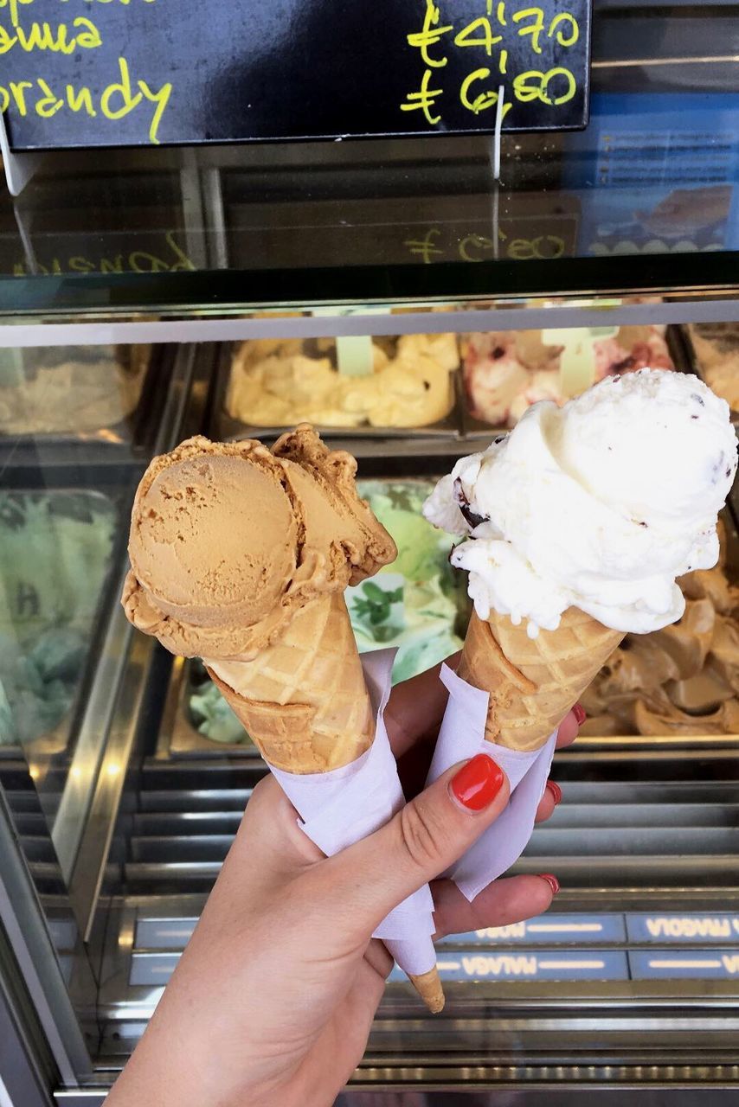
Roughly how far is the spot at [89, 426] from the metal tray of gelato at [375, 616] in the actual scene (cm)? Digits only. 20.5
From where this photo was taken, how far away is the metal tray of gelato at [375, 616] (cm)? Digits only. 84.5
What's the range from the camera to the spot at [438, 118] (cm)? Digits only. 56.0
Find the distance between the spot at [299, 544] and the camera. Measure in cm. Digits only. 48.2
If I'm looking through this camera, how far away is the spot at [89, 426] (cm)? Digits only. 87.1
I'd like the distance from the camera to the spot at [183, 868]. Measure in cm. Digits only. 75.8
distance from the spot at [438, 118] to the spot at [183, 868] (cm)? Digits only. 40.3
